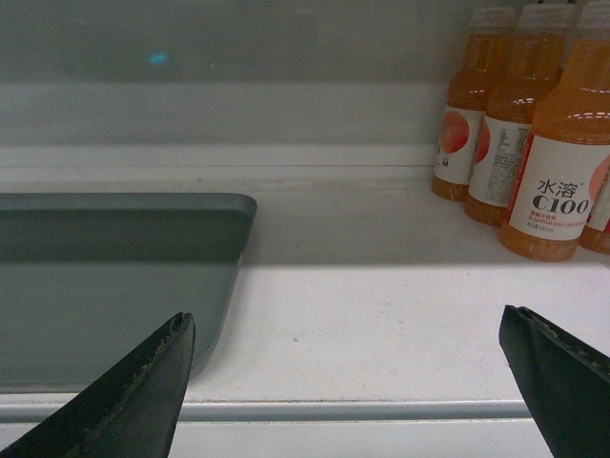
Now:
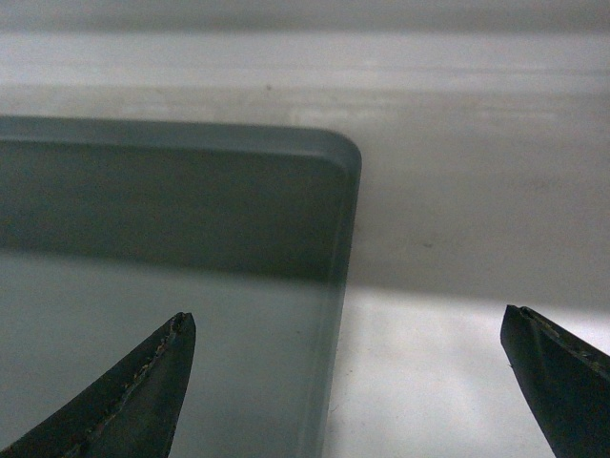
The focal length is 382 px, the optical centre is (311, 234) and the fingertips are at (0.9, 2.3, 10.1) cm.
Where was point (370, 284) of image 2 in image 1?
[260, 263]
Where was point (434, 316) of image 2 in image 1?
[297, 273]
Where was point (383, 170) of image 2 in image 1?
[271, 214]
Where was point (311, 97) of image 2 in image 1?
[228, 184]
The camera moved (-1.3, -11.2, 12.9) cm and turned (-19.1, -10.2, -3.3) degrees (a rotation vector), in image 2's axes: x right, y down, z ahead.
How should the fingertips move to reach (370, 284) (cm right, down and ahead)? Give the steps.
Same point in image 1: (260, 263)
Lens distortion: small
With the camera's turn undone = (260, 263) rotated by (19.1, 10.2, 3.3) degrees = (331, 132)
Shift in y = 132 - 284 = -152 px
Pixels from centre = 132 - 234 = -102 px
Depth = (focal length · move down - pixels from centre · move ahead) / shift = (382 · (-11.2) - (-102) · 12.9) / (-152) = (-4278.4 - (-1315.8)) / (-152) = -2962.6 / (-152) = 19.5 cm
Right of the camera = (x - centre x) · depth / focal length = (370 - 311) · 19.5 / 382 = 3.0 cm
Down from the camera = (y - centre y) · depth / focal length = (284 - 234) · 19.5 / 382 = 2.6 cm
From the fingertips = (right, down, depth) - fingertips = (3.0, 2.6, 19.5) - (0.9, 2.3, 10.1) = (2.1, 0.3, 9.4) cm
Would closing now pinch that exact spot? no
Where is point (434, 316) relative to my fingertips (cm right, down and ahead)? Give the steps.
Same point in image 1: (297, 273)
Lens distortion: small
With the camera's turn undone = (297, 273) rotated by (19.1, 10.2, 3.3) degrees = (368, 145)
Shift in y = 145 - 316 = -171 px
Pixels from centre = 145 - 234 = -89 px
Depth = (focal length · move down - pixels from centre · move ahead) / shift = (382 · (-11.2) - (-89) · 12.9) / (-171) = (-4278.4 - (-1148.1)) / (-171) = -3130.3 / (-171) = 18.3 cm
Right of the camera = (x - centre x) · depth / focal length = (434 - 311) · 18.3 / 382 = 5.9 cm
Down from the camera = (y - centre y) · depth / focal length = (316 - 234) · 18.3 / 382 = 3.9 cm
From the fingertips = (right, down, depth) - fingertips = (5.9, 3.9, 18.3) - (0.9, 2.3, 10.1) = (5.0, 1.6, 8.2) cm
Would closing now pinch that exact spot? no
